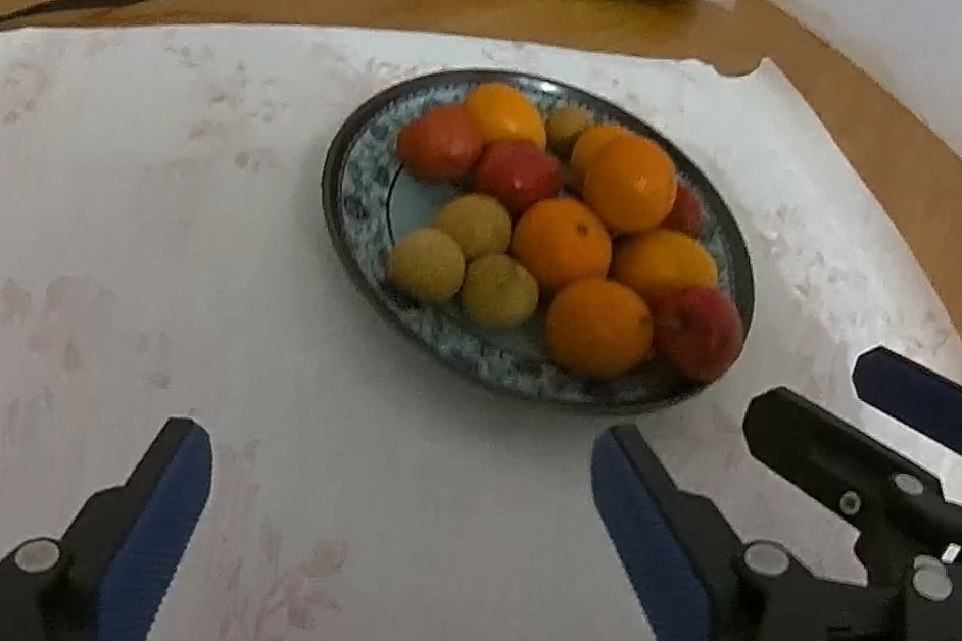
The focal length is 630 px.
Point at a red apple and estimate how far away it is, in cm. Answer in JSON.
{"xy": [699, 325], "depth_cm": 17.6}
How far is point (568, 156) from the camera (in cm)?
26.4
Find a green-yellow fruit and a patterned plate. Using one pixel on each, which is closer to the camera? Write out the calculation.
Green-yellow fruit: pixel (426, 260), depth: about 19.6 cm
Patterned plate: pixel (370, 200), depth: about 23.3 cm
Comparison: 19.6 < 23.3
Closer to the camera: green-yellow fruit
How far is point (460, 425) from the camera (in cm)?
18.9
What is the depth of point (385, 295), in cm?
19.8
